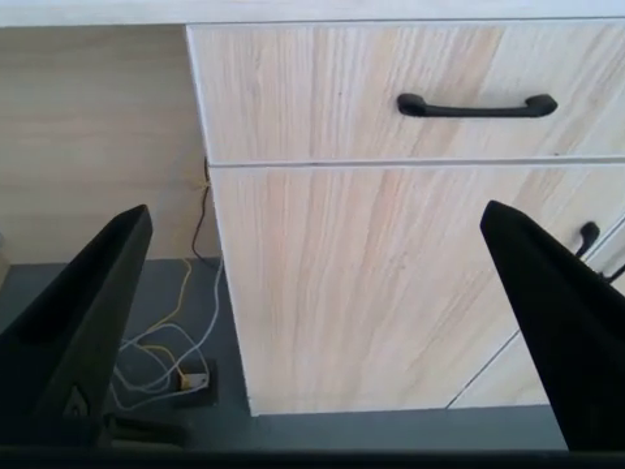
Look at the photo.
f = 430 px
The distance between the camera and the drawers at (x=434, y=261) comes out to 549 millimetres.
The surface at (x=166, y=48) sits 799 millimetres from the camera.
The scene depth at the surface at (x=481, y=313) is 683 millimetres.
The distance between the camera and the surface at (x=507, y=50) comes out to 327 millimetres.
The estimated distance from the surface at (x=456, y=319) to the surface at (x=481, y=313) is 38 millimetres.
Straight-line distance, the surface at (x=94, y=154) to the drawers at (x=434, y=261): 817 millimetres.
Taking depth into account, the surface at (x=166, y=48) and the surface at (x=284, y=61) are 597 millimetres apart.
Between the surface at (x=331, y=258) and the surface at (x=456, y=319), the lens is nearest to the surface at (x=331, y=258).
